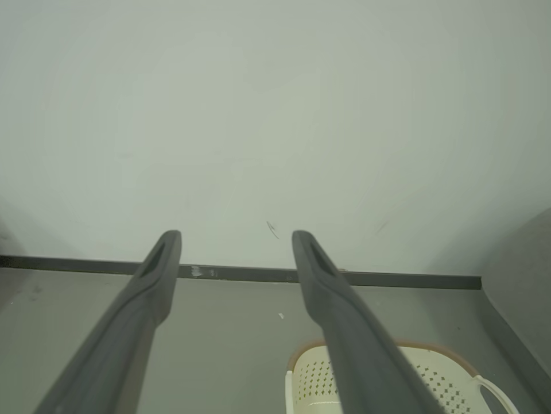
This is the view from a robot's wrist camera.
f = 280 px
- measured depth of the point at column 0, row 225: 61.5 cm
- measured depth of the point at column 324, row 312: 8.6 cm
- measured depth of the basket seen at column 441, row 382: 46.8 cm
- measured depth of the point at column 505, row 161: 58.2 cm
